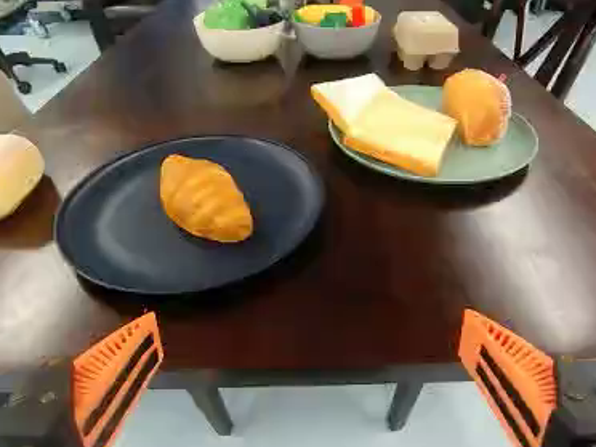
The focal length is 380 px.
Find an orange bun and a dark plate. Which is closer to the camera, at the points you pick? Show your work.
Orange bun: pixel (478, 108), depth ≈ 45.4 cm
Dark plate: pixel (101, 231), depth ≈ 35.6 cm
Depths: 35.6 < 45.4
Closer to the camera: dark plate
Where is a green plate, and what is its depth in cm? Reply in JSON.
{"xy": [487, 165], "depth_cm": 44.0}
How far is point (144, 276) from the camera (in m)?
0.314
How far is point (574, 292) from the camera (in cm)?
31.0
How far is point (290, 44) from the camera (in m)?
0.716
